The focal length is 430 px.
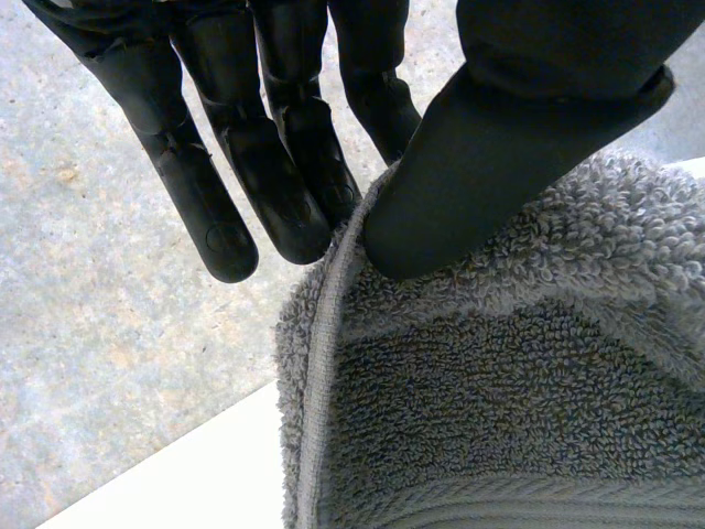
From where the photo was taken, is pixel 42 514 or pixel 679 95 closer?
pixel 42 514

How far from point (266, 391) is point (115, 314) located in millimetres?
247

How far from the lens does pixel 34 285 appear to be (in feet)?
1.922

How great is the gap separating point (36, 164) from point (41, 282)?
0.161 metres

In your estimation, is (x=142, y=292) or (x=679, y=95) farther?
(x=679, y=95)

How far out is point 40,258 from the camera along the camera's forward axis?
587 millimetres

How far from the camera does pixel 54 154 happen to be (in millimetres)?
591

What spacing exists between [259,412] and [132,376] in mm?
194

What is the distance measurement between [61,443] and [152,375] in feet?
0.479

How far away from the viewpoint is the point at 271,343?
0.694 m

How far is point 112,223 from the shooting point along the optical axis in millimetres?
616

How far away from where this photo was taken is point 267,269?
0.692 m

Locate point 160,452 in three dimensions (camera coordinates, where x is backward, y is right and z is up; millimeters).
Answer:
(-634, -286, -272)

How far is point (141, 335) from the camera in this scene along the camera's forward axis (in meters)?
0.631

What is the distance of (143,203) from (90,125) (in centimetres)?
12.7

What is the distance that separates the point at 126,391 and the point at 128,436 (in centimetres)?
6.7

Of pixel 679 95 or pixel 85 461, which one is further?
pixel 679 95

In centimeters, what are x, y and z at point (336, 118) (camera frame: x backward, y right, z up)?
(-72.8, -2.9, 25.3)

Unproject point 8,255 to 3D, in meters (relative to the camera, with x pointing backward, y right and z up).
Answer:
(-0.575, -0.464, 0.018)

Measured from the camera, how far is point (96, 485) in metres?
0.611

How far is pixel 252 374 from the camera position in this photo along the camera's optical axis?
26.97 inches
